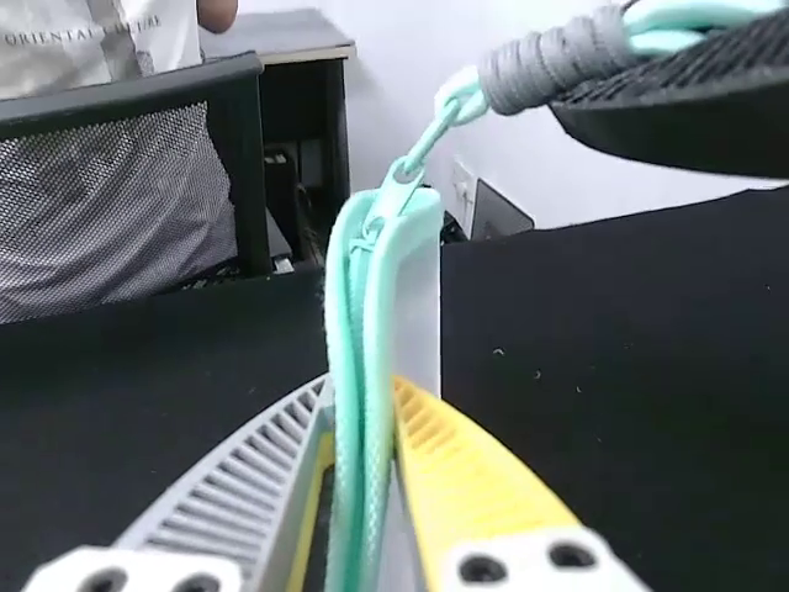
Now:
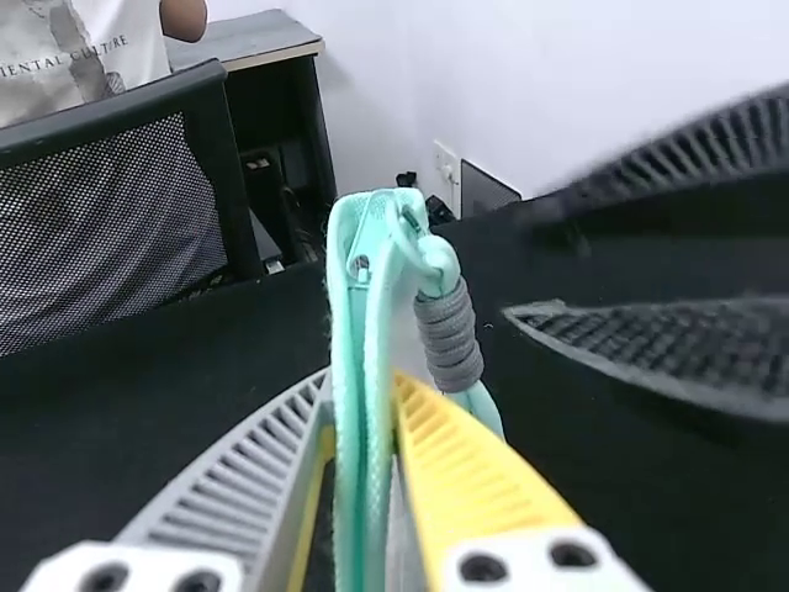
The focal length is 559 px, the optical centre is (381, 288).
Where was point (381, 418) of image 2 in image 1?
moved
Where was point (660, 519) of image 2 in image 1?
out of view
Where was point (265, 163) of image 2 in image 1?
[282, 159]
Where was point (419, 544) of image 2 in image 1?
on the gripper
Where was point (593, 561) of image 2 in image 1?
on the gripper
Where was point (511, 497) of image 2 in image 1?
on the gripper
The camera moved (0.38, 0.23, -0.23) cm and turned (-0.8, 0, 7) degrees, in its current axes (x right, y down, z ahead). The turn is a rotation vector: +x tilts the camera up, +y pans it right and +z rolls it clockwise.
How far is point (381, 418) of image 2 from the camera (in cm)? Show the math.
In image 1: it moved, so can't triangulate
Depth by eye: about 10.7 cm
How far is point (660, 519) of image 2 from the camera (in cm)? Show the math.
In image 1: out of view, so can't triangulate
Depth by eye: about 28.7 cm
